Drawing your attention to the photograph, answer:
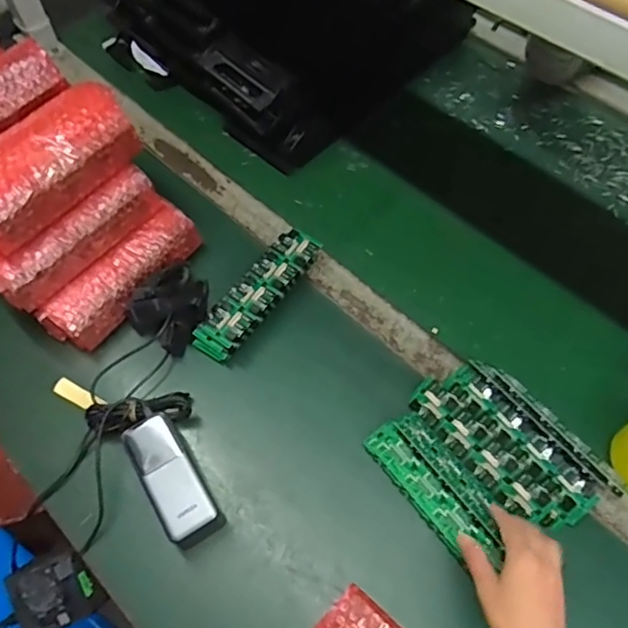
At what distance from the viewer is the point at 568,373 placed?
27.48 inches

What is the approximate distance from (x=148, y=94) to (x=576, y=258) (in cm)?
71.2

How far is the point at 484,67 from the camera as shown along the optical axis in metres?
0.972

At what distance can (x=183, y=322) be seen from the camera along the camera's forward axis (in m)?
0.677

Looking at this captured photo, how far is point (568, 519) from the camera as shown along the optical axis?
0.587 m

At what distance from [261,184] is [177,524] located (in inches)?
19.40

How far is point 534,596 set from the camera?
1.543 feet

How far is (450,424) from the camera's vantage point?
2.082ft

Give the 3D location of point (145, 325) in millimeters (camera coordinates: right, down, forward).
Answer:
(-199, 14, 679)

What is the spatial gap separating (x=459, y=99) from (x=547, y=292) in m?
0.377

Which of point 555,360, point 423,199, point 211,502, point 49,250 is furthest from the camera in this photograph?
point 423,199

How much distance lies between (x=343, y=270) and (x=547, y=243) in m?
0.277

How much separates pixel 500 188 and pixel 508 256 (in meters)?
0.120

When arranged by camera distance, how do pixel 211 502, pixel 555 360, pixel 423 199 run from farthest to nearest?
pixel 423 199, pixel 555 360, pixel 211 502

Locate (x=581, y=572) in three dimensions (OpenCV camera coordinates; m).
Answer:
(0.268, 0.260, 0.576)

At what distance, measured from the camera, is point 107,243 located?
0.680 metres

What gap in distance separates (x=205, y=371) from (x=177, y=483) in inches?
6.37

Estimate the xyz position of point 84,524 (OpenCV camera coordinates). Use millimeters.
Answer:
(-243, 223, 608)

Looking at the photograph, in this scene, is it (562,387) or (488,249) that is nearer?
(562,387)

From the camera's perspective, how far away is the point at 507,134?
2.923 feet

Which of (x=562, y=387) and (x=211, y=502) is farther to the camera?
(x=562, y=387)

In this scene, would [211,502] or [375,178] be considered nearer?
[211,502]

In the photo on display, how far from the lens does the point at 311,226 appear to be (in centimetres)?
79.5
